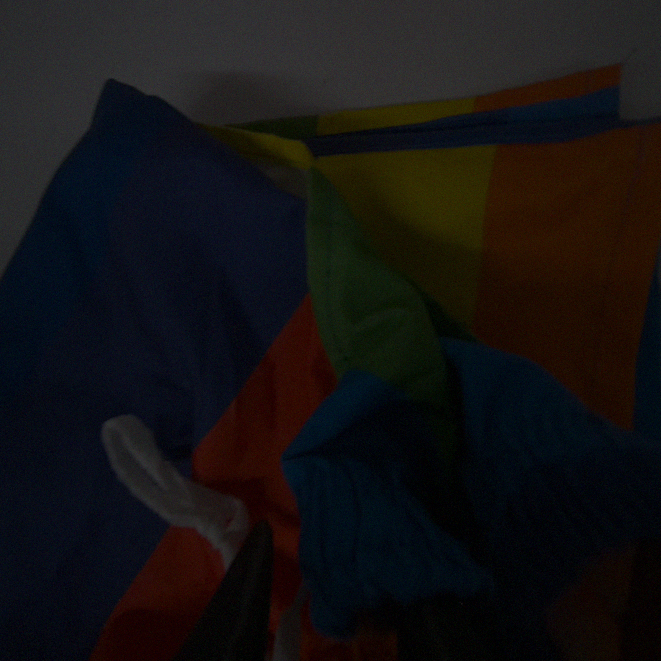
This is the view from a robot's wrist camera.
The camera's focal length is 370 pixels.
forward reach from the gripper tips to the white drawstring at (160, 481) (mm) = 20
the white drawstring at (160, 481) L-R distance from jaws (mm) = left 51
